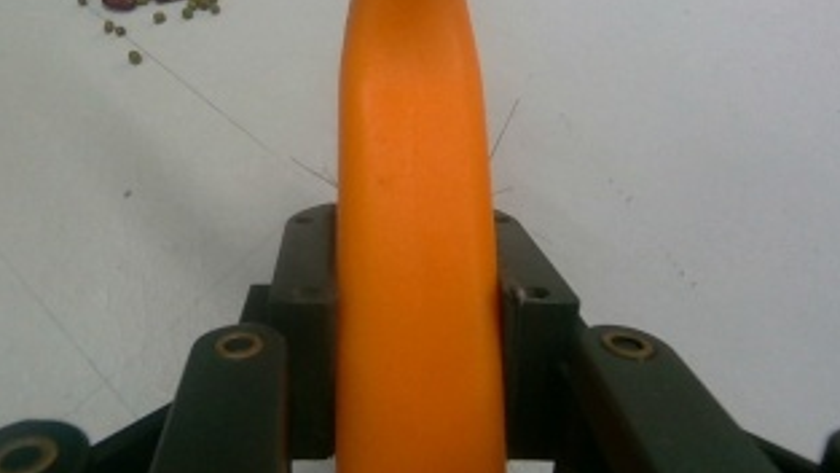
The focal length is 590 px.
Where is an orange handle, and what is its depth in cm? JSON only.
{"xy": [420, 334], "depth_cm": 7.7}
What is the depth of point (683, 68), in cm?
23.5
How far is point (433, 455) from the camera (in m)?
0.072
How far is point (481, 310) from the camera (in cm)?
7.8
